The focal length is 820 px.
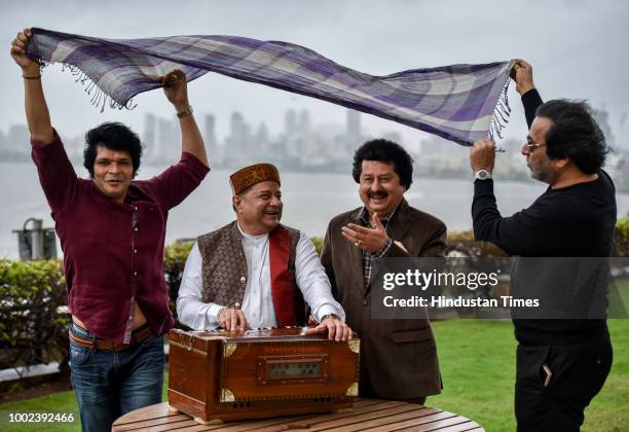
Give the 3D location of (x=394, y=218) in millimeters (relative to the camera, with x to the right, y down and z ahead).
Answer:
(367, 12, 3777)

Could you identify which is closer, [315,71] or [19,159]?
[315,71]

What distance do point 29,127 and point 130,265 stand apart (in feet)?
2.34

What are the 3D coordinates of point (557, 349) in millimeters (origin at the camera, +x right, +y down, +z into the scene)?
(937, 513, 3158)

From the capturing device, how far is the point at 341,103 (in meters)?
3.63

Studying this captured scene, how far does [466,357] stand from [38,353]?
405 centimetres

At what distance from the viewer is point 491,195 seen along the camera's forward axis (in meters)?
3.31

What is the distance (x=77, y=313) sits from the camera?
11.5 feet

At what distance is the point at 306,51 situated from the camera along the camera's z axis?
352 cm

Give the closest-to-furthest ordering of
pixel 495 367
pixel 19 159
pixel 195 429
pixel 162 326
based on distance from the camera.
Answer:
1. pixel 195 429
2. pixel 162 326
3. pixel 495 367
4. pixel 19 159

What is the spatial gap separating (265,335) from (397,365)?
0.73 m

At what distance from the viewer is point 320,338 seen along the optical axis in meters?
3.24

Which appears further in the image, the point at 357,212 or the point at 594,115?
the point at 357,212

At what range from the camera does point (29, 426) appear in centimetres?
579

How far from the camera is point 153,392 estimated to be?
360cm

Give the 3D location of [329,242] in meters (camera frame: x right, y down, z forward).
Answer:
(0.07, 0.12, 3.87)

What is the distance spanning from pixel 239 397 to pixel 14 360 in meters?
4.22

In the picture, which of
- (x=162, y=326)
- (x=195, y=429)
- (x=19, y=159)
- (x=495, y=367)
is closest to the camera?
(x=195, y=429)

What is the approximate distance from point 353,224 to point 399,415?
0.80m

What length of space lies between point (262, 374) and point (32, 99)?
145cm

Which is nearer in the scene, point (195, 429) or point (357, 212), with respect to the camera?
point (195, 429)

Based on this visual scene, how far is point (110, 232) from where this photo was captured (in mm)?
3520

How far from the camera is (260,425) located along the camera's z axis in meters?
3.15
